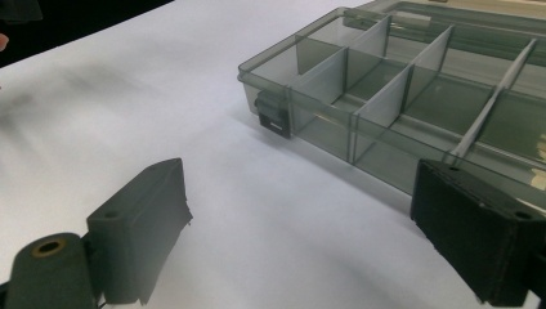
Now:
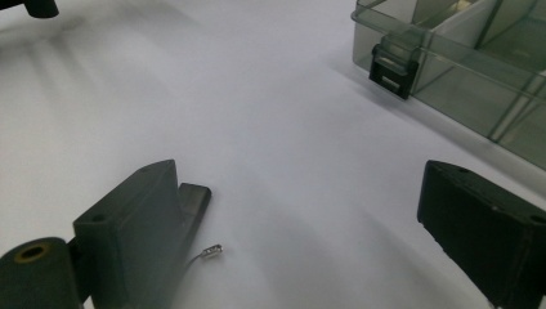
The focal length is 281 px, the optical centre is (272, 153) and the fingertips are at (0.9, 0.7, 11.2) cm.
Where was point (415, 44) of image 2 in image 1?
[280, 97]
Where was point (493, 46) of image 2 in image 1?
[358, 87]
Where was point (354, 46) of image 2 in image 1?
[248, 100]
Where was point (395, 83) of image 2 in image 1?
[279, 126]
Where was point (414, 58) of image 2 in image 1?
[282, 107]
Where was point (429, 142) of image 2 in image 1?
[308, 170]
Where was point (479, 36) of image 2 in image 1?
[344, 81]
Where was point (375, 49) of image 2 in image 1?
[256, 102]
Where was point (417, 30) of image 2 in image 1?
[280, 86]
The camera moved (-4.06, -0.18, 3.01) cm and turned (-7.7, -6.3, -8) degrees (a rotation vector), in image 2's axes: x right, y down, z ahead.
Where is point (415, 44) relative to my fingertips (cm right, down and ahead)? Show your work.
In image 1: (280, 97)
Lens distortion: small
Corrected for the turn = (280, 97) rotated by (7.7, 6.3, 8) degrees = (323, 60)
Disparity in x = 323 - 415 = -92 px
Pixels from centre = 323 - 272 = 51 px
Depth = (focal length × move right - pixels from centre × move ahead) / disparity = (281 × (-4.06) - 51 × 3.01) / (-92) = (-1140.86 - 153.51) / (-92) = -1294.37 / (-92) = 14.1 cm
Right of the camera = (x - centre x) × depth / focal length = (415 - 272) × 14.1 / 281 = 7.2 cm
Down from the camera = (y - centre y) × depth / focal length = (44 - 153) × 14.1 / 281 = -5.5 cm
From the fingertips = (right, down, depth) - fingertips = (7.2, -5.5, 14.1) - (0.9, 0.7, 11.2) = (6.3, -6.2, 2.9) cm
Between the fingers? no
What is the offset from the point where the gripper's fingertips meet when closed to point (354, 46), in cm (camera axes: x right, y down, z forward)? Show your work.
In image 1: (248, 100)
Lens distortion: small
Corrected for the turn = (248, 100) rotated by (7.7, 6.3, 8) degrees = (289, 59)
Disparity in x = 289 - 354 = -65 px
Pixels from centre = 289 - 272 = 17 px
Depth = (focal length × move right - pixels from centre × move ahead) / disparity = (281 × (-4.06) - 17 × 3.01) / (-65) = (-1140.86 - 51.17) / (-65) = -1192.03 / (-65) = 18.3 cm
Right of the camera = (x - centre x) × depth / focal length = (354 - 272) × 18.3 / 281 = 5.3 cm
Down from the camera = (y - centre y) × depth / focal length = (46 - 153) × 18.3 / 281 = -7.0 cm
From the fingertips = (right, down, depth) - fingertips = (5.3, -7.0, 18.3) - (0.9, 0.7, 11.2) = (4.4, -7.7, 7.1) cm
Between the fingers? no
